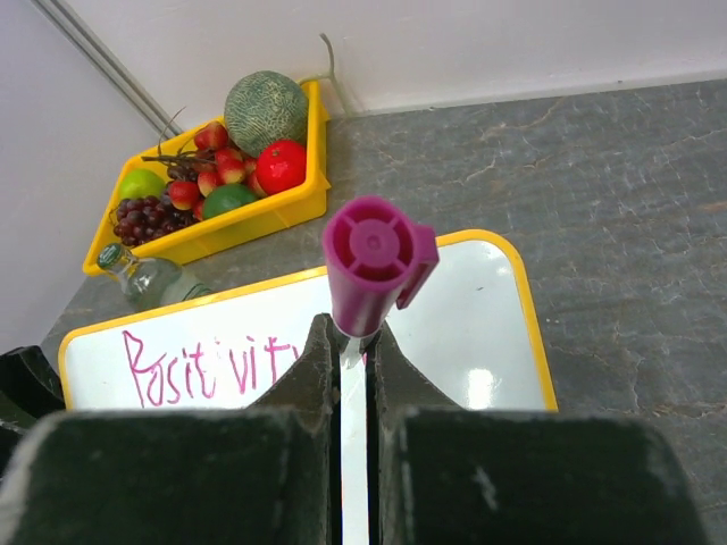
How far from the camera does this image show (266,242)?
23.03 inches

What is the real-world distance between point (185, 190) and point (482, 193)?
0.390m

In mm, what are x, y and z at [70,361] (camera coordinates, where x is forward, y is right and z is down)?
(342, -226, 69)

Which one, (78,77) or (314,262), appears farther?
(78,77)

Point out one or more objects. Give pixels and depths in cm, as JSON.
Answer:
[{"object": "magenta marker", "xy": [366, 263], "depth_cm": 6.1}]

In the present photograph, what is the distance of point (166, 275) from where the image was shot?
435mm

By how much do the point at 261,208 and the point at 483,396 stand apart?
37.4 centimetres

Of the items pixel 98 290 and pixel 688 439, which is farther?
pixel 98 290

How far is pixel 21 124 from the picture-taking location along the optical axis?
0.688 metres

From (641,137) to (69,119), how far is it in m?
0.845

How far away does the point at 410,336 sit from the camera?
245 millimetres

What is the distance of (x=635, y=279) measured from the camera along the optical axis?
0.367m

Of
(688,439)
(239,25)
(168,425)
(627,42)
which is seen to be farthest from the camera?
(239,25)

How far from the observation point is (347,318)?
0.282 feet

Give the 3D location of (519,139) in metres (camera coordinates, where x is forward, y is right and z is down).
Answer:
(0.504, 0.180, -0.153)

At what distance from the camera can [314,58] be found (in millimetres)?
629

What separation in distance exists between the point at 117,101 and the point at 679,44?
2.834ft

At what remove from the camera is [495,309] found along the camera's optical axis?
0.229 metres
